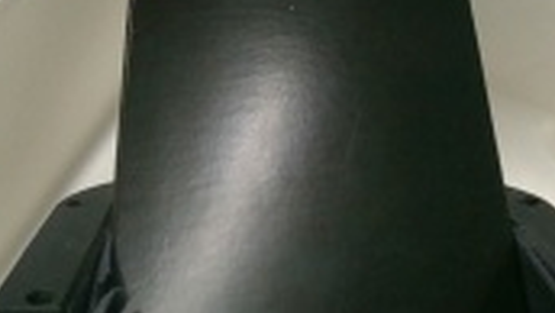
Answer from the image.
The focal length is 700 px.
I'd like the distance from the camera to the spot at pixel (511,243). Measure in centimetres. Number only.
8.9

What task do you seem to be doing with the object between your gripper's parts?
Holding or gripping a black box

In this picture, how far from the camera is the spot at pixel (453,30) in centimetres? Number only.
10.2

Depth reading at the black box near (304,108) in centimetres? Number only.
9.5

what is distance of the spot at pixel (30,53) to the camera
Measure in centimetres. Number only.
23.1

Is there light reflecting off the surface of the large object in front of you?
Yes, there is.

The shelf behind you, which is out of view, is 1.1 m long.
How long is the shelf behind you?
1.1 m

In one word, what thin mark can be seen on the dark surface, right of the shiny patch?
Scratch

